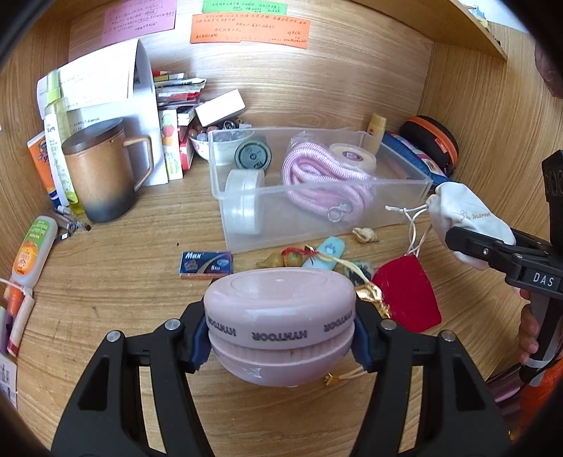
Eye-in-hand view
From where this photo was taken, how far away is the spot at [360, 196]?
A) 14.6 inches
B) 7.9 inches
B)
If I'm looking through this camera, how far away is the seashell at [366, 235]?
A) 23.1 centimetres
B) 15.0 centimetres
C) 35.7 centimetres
A)
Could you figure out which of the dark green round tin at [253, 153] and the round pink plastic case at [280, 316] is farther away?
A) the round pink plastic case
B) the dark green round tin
B)
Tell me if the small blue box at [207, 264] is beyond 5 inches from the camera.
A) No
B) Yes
B)
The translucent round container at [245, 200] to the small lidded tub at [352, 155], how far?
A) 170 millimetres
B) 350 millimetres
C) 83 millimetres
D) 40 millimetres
A)
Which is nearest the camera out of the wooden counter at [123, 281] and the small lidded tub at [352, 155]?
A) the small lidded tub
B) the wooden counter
B)
